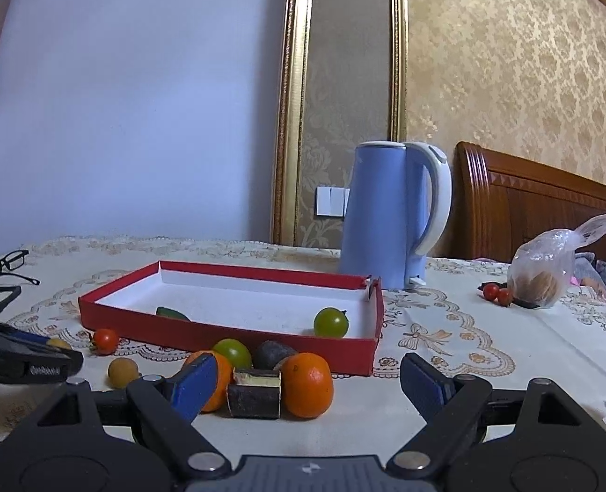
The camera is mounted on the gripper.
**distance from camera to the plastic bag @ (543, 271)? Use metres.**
Looks like 0.436 m.

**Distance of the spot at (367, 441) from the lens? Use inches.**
The spot at (367, 441) sits about 7.8 in away.

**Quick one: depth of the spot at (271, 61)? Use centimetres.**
107.4 cm.

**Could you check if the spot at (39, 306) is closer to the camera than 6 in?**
No.

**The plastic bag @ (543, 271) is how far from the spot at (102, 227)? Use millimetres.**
Close to 1263 mm.

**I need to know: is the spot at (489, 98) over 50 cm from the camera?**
Yes.

